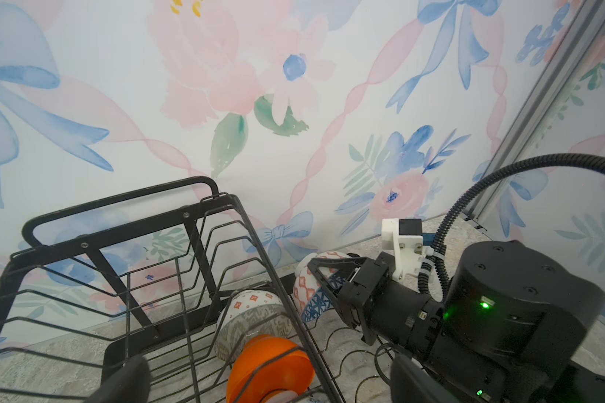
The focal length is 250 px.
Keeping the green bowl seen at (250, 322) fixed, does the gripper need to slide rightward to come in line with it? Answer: no
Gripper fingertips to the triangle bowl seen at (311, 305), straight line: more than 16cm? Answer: yes
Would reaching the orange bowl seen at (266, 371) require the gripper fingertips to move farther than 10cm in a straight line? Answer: yes
